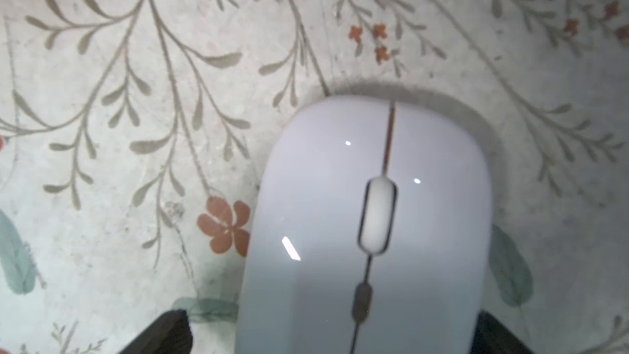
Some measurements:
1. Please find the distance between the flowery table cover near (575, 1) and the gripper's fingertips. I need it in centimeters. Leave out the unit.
10.4
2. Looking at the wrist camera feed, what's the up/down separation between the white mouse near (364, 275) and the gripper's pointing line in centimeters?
3.1 up
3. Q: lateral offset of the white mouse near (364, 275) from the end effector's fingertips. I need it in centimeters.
0.7 to the right
